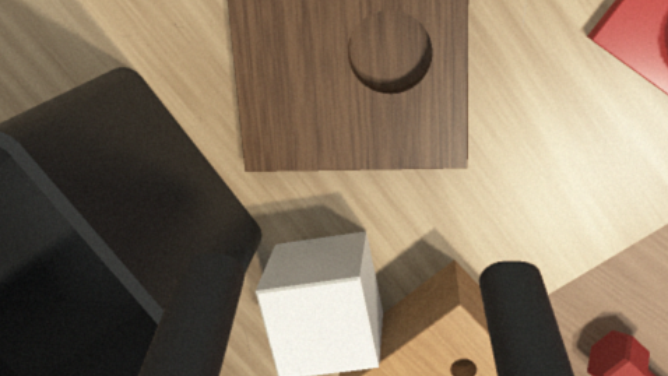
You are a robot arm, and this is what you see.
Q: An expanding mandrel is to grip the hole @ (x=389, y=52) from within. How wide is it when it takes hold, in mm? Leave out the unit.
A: 36
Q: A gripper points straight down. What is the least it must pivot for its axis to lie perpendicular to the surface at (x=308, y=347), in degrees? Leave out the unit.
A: 0
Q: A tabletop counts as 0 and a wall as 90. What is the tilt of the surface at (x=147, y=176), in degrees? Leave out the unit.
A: 90
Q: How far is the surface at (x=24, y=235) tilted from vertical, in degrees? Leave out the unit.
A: 90
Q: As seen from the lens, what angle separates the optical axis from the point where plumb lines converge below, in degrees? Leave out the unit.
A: 23
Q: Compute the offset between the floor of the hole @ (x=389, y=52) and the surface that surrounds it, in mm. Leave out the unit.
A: 9
